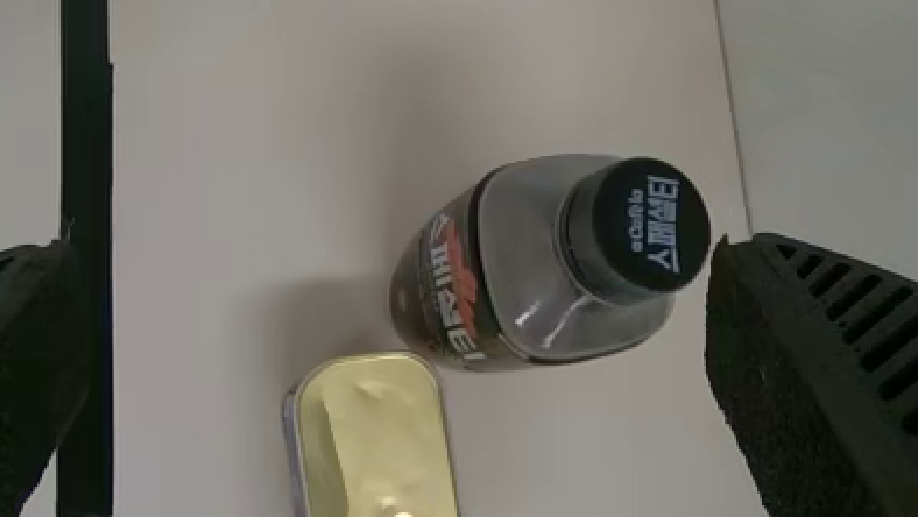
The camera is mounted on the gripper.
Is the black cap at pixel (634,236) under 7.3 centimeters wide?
yes
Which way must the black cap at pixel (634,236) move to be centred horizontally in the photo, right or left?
left
